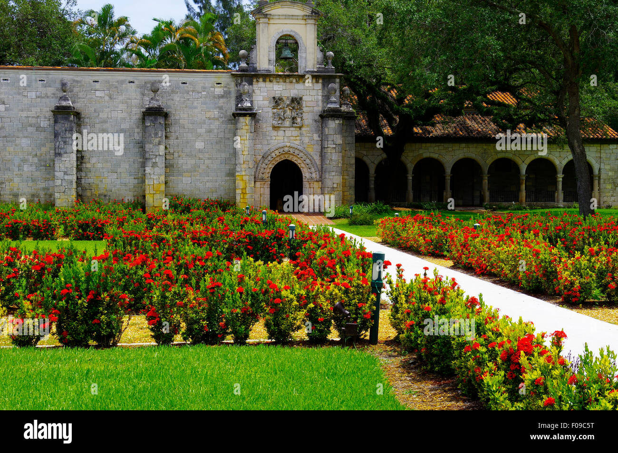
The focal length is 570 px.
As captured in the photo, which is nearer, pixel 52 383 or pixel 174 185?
pixel 52 383

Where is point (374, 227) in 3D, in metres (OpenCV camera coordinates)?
(2.36, 0.03, 20.30)

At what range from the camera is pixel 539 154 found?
30.6 metres

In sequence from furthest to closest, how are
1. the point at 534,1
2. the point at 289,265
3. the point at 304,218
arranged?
the point at 304,218
the point at 534,1
the point at 289,265

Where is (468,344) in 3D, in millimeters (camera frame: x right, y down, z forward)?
(1422, 1050, 5043)

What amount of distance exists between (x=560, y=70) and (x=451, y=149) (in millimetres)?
9063

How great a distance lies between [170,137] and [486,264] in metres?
16.9

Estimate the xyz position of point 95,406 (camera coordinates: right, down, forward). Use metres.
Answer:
(-1.64, 1.39, 4.37)

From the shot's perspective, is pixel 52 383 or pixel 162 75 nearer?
pixel 52 383

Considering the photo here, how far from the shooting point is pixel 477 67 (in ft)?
61.5

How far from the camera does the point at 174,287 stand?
6727 mm

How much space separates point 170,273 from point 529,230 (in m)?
9.13

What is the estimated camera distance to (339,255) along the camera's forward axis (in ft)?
29.6

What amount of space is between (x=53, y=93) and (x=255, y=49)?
869 cm

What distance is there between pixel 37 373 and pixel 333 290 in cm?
328

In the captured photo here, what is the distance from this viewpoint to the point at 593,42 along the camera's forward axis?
692 inches

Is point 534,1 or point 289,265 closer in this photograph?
point 289,265

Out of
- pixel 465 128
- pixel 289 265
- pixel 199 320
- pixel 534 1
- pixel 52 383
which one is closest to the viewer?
pixel 52 383

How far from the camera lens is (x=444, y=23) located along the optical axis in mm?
19125

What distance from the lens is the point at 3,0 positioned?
32.2m

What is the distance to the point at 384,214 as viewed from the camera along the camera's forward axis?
73.0 ft

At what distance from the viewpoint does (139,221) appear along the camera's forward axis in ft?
47.6

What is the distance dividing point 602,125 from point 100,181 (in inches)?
977
